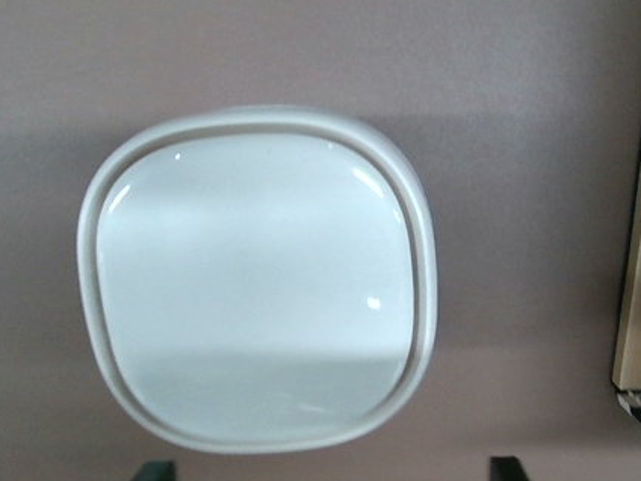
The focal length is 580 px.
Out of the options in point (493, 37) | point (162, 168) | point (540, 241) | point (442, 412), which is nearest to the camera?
point (162, 168)

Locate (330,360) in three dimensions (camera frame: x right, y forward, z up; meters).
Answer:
(0.004, 0.222, -0.046)

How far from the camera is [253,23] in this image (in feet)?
1.080

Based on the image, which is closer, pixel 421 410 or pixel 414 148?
pixel 414 148

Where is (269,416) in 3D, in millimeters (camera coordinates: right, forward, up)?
(-19, 229, -69)

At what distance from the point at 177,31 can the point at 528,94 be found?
0.199 m

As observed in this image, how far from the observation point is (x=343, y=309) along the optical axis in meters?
0.219

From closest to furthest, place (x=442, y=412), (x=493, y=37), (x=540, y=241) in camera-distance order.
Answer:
(x=493, y=37), (x=540, y=241), (x=442, y=412)

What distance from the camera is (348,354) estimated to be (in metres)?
0.221

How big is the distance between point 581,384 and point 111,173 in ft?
0.997

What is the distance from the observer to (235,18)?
12.98 inches

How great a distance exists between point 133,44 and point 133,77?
0.018m

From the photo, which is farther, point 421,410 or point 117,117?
point 421,410

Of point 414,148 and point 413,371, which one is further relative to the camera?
point 414,148

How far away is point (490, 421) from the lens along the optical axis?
0.368 metres

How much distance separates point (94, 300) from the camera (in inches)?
8.85

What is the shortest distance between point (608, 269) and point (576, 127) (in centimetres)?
8.9

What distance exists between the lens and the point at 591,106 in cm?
32.2

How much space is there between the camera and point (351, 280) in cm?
21.7

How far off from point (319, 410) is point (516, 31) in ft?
0.759

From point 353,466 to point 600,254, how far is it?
21.1 centimetres

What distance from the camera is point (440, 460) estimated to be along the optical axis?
377 mm

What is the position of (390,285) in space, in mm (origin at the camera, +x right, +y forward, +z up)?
(27, 216, -17)
